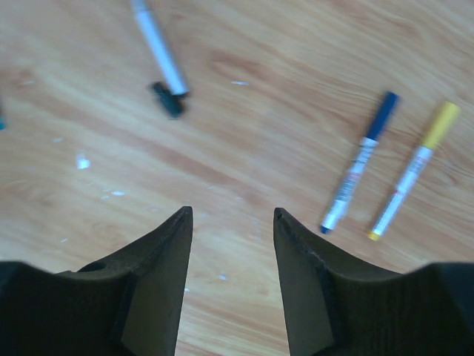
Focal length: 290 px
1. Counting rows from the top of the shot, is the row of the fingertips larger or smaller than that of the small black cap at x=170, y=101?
Larger.
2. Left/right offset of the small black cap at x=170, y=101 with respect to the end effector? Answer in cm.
left: 4.7
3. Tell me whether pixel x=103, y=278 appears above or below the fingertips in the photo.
Below.
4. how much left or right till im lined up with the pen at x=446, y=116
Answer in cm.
right: 19.2
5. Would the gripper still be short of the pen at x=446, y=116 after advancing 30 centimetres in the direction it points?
No.
